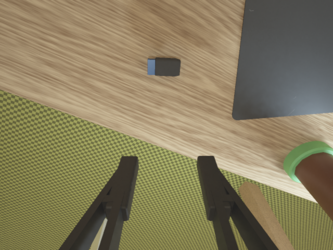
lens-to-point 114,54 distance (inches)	10.4
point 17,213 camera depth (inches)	65.8
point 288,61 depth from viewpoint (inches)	10.9
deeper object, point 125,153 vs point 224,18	point 125,153
